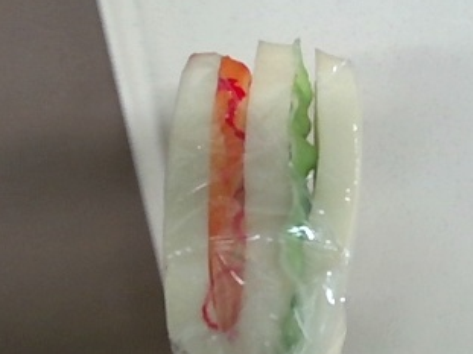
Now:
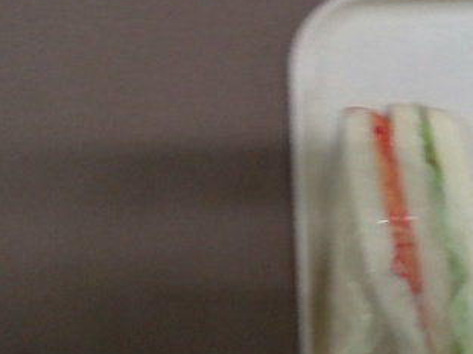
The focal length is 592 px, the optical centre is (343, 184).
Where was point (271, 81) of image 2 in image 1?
[80, 10]
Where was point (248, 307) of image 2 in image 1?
[103, 276]
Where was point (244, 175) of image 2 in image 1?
[69, 126]
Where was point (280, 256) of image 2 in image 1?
[129, 212]
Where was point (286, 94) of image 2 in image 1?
[101, 24]
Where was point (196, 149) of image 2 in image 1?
[7, 103]
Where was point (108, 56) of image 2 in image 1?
out of view
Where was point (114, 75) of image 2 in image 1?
out of view
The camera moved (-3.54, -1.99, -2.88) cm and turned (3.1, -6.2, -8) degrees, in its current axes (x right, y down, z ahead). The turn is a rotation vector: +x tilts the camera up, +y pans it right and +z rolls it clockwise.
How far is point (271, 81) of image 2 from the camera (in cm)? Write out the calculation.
In image 1: (80, 10)
Lens distortion: small
Without the rotation = (80, 10) rotated by (-3.1, 6.2, 8) degrees = (179, 22)
Parallax in x = 179 − 271 = -92 px
Pixels from centre = 179 − 343 = -164 px
Depth = (focal length × move right − pixels from centre × move ahead) / parallax = (592 × (-3.54) − (-164) × (-2.88)) / (-92) = (-2095.68 − 472.32) / (-92) = -2568 / (-92) = 27.9 cm
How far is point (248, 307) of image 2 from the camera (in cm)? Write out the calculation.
In image 1: (103, 276)
Lens distortion: small
Without the rotation = (103, 276) rotated by (-3.1, 6.2, 8) degrees = (161, 276)
Parallax in x = 161 − 248 = -87 px
Pixels from centre = 161 − 343 = -182 px
Depth = (focal length × move right − pixels from centre × move ahead) / parallax = (592 × (-3.54) − (-182) × (-2.88)) / (-87) = (-2095.68 − 524.16) / (-87) = -2619.84 / (-87) = 30.1 cm
